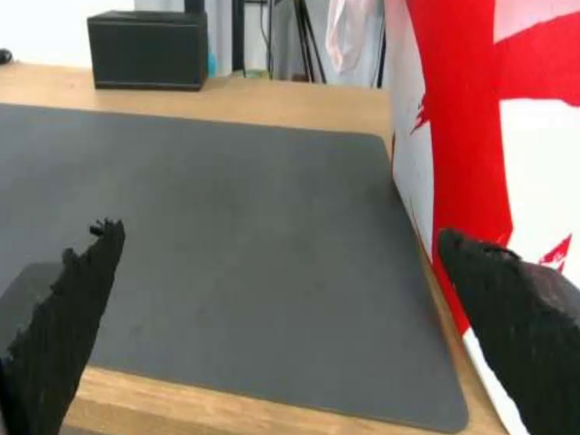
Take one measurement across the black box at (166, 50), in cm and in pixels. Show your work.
True span ≈ 21.1 cm
Endpoints: (91, 49), (207, 51)
Span in pixels = √((207 - 91)² + (51 - 49)²) = 116 px
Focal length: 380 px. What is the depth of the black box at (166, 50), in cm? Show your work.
Depth = focal length · true span / span in pixels = 380 · 21.1 / 116 = 69.1 cm
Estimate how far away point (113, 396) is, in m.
0.232
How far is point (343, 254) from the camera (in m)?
0.341
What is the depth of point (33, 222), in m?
0.362
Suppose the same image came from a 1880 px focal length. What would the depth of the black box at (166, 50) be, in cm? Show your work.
Depth = focal length · true span / span in pixels = 1880 · 21.1 / 116 = 342.0 cm
